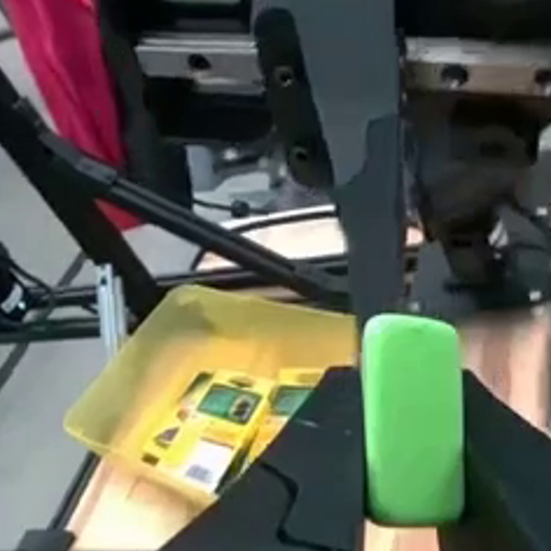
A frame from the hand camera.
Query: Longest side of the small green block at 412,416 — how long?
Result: about 22 millimetres
